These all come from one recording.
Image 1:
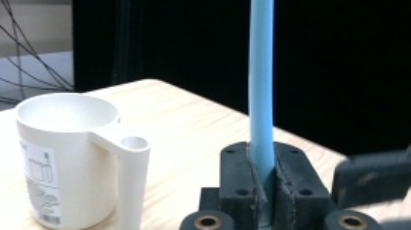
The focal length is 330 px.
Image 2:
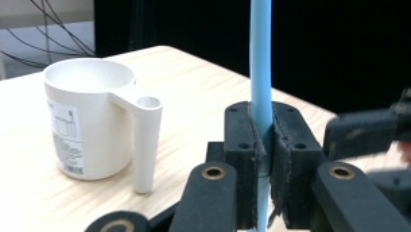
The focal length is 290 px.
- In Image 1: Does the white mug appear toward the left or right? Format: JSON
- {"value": "left"}
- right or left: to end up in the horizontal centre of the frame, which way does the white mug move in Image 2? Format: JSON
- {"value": "right"}
